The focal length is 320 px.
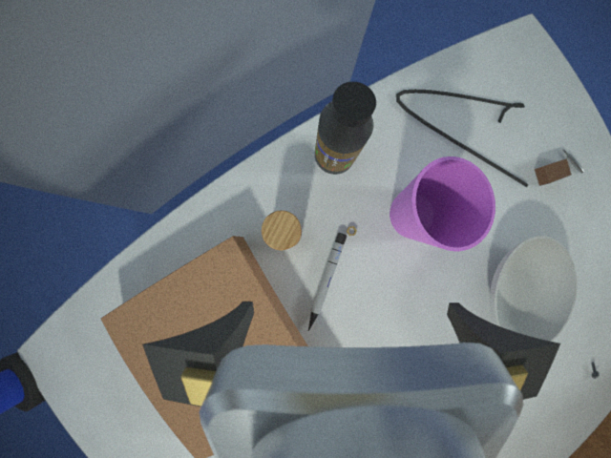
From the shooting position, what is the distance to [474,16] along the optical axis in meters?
1.320

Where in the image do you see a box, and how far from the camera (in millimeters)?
(192,309), 281 millimeters

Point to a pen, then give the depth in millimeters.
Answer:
(326, 278), 324 millimeters

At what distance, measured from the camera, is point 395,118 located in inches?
13.49

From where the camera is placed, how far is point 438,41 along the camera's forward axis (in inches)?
51.50

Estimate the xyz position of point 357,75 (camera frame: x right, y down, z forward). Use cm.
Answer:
(22.0, -68.2, 129.5)

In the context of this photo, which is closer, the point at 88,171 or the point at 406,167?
the point at 406,167

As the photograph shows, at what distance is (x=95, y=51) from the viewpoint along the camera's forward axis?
40.5cm

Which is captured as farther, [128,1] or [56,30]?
[128,1]

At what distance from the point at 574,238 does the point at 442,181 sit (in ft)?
0.854

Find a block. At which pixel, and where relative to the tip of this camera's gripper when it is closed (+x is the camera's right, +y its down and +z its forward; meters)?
(553,172), offset (0.294, -0.117, 0.162)

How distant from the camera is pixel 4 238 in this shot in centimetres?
125.3

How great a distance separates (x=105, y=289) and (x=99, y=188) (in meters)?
0.625

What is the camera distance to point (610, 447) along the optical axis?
0.871ft

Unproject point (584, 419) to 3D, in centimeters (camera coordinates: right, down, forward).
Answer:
(46.9, 33.4, 32.5)

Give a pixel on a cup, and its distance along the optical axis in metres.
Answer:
(446, 205), 0.305 metres

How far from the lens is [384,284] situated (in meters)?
0.334

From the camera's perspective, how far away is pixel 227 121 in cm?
98.1

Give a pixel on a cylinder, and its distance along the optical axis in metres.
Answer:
[281,230], 0.260 metres

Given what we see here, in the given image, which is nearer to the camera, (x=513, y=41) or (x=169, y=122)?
(x=513, y=41)

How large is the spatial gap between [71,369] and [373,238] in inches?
17.18

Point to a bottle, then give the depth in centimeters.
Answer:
[345, 127], 21.9 centimeters

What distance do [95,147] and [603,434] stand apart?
3.988 ft
